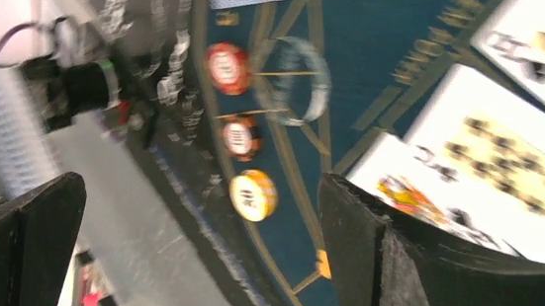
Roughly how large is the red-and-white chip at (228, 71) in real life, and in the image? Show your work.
Physical span ≈ 4.3 cm
Endpoints: (225, 42), (231, 95)
Apparent span = √((231 − 225)² + (95 − 42)²) = 53 px
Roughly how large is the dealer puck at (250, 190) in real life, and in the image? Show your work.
Physical span ≈ 4.1 cm
Endpoints: (240, 175), (267, 216)
Apparent span = √((267 − 240)² + (216 − 175)²) = 49 px
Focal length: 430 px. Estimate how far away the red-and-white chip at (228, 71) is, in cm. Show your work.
Distance = focal length × physical span / apparent span = 430 × 4.3 / 53 = 34.9 cm
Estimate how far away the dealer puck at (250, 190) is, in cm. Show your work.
Distance = focal length × physical span / apparent span = 430 × 4.1 / 49 = 36.0 cm
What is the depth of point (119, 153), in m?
0.616
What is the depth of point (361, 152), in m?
0.274
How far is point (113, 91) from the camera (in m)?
0.539
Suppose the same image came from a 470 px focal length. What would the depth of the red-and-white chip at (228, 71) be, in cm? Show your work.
Distance = focal length × physical span / apparent span = 470 × 4.3 / 53 = 38.1 cm
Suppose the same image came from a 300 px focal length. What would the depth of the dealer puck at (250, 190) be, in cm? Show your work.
Distance = focal length × physical span / apparent span = 300 × 4.1 / 49 = 25.1 cm
